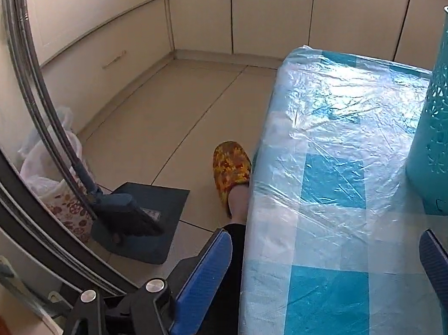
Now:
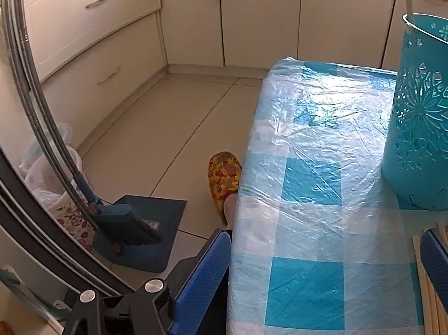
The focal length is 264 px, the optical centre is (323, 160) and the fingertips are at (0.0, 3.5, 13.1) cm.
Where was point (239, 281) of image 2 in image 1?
[254, 292]
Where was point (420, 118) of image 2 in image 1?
out of view
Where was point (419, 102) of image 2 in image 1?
out of view
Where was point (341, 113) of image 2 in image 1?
[362, 108]
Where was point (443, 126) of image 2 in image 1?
out of view
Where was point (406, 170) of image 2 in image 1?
[436, 173]
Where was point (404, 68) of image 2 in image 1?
[445, 65]
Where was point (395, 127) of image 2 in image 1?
[428, 127]
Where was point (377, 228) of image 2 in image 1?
[403, 235]
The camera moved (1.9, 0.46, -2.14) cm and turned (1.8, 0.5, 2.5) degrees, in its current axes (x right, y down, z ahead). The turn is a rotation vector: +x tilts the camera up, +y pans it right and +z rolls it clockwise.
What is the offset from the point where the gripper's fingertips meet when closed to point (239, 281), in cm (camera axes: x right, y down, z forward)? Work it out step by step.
Match in image 1: (254, 292)
Lens distortion: significant, but it mostly cancels in the depth
Corrected for the turn = (254, 292) rotated by (-1.8, -0.5, -2.5) degrees = (256, 306)
Shift in y = 306 − 281 = 25 px
Pixels from centre = 306 − 160 = 146 px
Depth = (focal length × move down − pixels from centre × move ahead) ÷ shift = (264 × 0.46 − 146 × (-2.14)) ÷ 25 = (121.44 − (-312.44)) ÷ 25 = 433.88 ÷ 25 = 17.4 cm
Right of the camera ≈ -6.3 cm
Down from the camera ≈ 9.1 cm
From the fingertips = (right, down, depth) − fingertips = (-6.3, 9.1, 17.4) − (0.0, 3.5, 13.1) = (-6.3, 5.6, 4.3) cm
Between the fingers? no
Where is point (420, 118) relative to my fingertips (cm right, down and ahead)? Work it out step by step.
Match in image 1: out of view, so can't triangulate
Depth ≈ 19.0 cm
Right of the camera ≈ 7.3 cm
Down from the camera ≈ -3.2 cm
From the fingertips = (right, down, depth) − fingertips = (7.3, -3.2, 19.0) − (0.0, 3.5, 13.1) = (7.3, -6.7, 5.9) cm
Between the fingers? no
